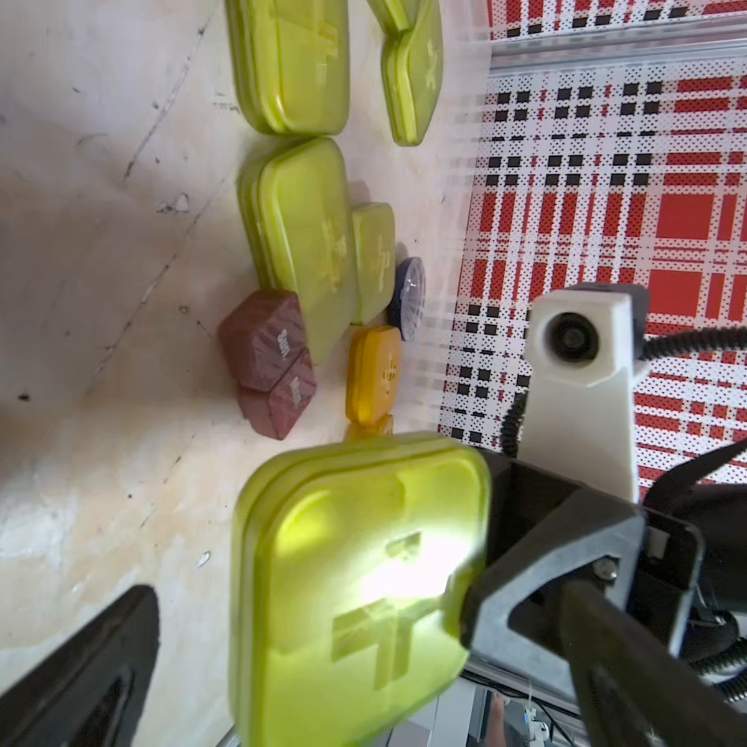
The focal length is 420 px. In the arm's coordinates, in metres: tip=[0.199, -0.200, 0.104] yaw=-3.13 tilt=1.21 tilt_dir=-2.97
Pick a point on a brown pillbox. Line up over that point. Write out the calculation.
Brown pillbox: pixel (272, 362)
Spot straight below the gripper: (353, 605)
Gap right in the picture ~ 0.077 m (measured in the arm's xy plane; from this camera angle, the point appears left of the landing spot)
Gap up in the picture ~ 0.024 m
Picture right, in the arm's axes = (cos(yaw), sin(yaw)) = (cos(-3.13), sin(-3.13)) = (-1.000, -0.012)
Picture up, in the arm's axes = (-sin(yaw), cos(yaw)) = (0.012, -1.000)
Move = gap right * picture right + gap up * picture up = 0.077 * (-1.000, -0.012) + 0.024 * (0.012, -1.000) = (-0.077, -0.025) m
New position = tip + move = (0.199, -0.200) + (-0.077, -0.025) = (0.122, -0.225) m
Length of the move = sqrt((-0.077)**2 + (-0.025)**2) = 0.081 m
Lined up to begin with (within 0.02 m)? 0.081 >= 0.02, so no
